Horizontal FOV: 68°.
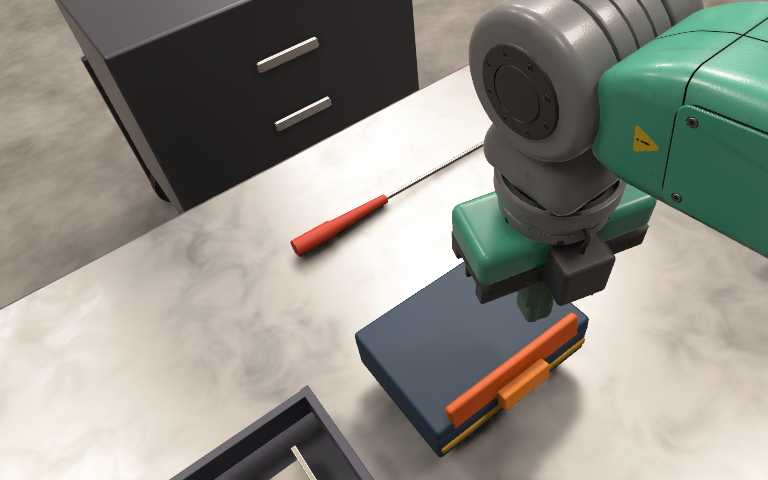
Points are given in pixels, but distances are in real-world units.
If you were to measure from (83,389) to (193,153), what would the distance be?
95.3 cm

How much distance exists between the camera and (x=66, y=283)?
69.2 cm

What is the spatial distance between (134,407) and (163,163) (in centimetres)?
96.5

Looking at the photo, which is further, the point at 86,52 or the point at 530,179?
the point at 86,52

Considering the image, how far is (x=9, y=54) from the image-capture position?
9.706ft

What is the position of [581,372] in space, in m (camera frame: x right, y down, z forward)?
(0.186, 0.125, 0.542)

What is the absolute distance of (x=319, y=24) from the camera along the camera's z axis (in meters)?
1.45

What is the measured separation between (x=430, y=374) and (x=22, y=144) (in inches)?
99.46

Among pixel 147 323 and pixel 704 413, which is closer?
pixel 704 413

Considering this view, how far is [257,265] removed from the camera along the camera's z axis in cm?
67.6

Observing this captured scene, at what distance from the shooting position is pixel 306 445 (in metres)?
0.51

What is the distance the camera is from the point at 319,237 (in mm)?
670

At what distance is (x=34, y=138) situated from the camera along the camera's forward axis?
242.4 centimetres

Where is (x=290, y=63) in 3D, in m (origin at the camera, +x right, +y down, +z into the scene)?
(-0.238, -0.450, 1.466)

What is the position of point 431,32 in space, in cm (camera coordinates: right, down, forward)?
(21.8, -95.0, 263.3)

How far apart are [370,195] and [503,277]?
0.42 m

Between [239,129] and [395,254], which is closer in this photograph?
[395,254]

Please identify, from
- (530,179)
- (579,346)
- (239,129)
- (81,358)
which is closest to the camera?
(530,179)

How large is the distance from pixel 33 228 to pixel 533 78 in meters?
2.24

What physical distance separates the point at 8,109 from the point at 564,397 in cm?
288.4

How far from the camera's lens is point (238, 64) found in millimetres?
1383

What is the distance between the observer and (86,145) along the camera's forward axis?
234.8cm

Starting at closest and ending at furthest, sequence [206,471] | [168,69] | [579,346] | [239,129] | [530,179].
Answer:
[530,179], [206,471], [579,346], [168,69], [239,129]
